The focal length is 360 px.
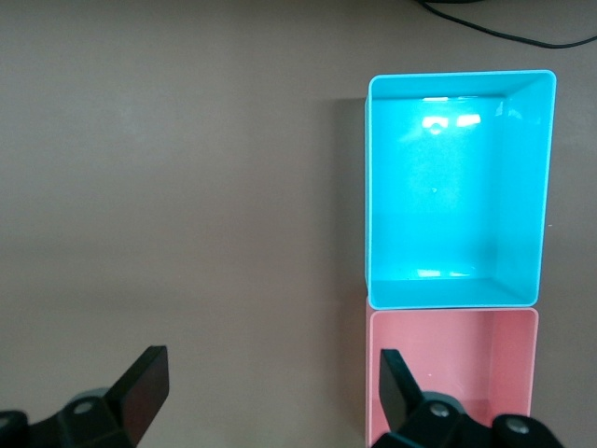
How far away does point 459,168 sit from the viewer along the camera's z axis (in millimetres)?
581

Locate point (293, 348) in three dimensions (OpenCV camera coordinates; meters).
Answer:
(-0.013, 0.218, 0.639)

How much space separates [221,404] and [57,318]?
0.33 metres

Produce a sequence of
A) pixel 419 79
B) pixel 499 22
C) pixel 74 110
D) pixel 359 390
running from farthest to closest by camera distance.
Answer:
pixel 359 390, pixel 74 110, pixel 499 22, pixel 419 79

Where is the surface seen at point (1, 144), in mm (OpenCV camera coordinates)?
(-497, -135, 594)

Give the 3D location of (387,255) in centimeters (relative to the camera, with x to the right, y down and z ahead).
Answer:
(14.6, 5.0, 60.8)

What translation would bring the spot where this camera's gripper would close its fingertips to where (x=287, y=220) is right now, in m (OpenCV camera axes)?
(-0.011, -0.068, 0.439)

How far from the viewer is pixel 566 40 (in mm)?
546

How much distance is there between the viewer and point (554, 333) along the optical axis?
2.040 feet

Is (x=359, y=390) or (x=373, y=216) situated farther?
(x=359, y=390)

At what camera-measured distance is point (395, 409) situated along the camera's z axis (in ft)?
0.41

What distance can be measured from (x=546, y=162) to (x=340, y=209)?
11.58 inches

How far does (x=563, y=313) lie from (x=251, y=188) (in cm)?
57.5

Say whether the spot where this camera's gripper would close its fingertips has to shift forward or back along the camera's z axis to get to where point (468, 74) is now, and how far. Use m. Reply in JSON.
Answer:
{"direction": "forward", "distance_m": 0.290}

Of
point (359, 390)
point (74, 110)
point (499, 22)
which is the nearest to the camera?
point (499, 22)

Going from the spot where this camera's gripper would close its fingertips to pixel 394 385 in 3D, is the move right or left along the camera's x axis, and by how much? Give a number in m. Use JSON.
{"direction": "right", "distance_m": 0.043}

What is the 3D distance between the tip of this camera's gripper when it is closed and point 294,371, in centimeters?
52.3

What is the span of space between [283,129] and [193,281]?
0.30 meters

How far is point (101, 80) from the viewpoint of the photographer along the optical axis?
57.3 centimetres

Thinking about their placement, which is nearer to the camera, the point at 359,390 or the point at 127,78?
the point at 127,78

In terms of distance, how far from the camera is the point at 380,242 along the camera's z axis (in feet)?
1.98

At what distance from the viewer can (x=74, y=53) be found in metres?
0.57

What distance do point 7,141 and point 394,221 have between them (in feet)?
2.14

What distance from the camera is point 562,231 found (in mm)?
593

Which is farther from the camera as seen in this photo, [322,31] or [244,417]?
[244,417]

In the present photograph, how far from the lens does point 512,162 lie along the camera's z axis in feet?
1.82

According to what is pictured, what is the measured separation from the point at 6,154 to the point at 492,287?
82.5cm
